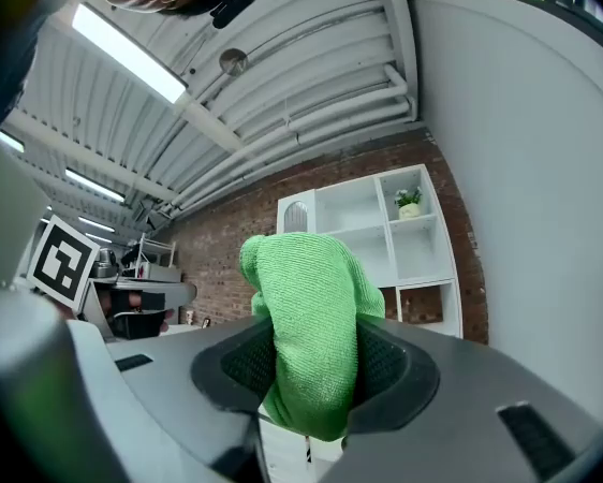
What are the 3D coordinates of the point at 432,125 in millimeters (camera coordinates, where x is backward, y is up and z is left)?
(-910, 980, -1085)

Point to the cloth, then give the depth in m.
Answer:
(309, 324), 0.079 m

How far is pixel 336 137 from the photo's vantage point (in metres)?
1.285

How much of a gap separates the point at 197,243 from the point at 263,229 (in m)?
1.377

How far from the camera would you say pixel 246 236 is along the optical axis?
1.756m

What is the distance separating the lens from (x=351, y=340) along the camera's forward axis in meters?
0.081

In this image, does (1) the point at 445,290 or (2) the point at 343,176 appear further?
(2) the point at 343,176

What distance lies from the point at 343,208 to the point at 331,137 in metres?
0.715

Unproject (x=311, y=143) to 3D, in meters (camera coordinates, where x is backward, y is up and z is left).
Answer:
(-1.408, 0.947, -0.084)

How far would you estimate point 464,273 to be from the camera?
727mm

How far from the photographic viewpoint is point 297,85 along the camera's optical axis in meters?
1.101

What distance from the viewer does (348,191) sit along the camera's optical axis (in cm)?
104.4

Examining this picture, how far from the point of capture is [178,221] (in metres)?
2.983

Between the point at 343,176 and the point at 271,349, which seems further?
the point at 343,176

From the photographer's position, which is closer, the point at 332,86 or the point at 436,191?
the point at 436,191

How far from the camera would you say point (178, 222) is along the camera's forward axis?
2.967 metres

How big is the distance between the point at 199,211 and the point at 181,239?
65.8 centimetres

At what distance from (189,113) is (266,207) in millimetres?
1234
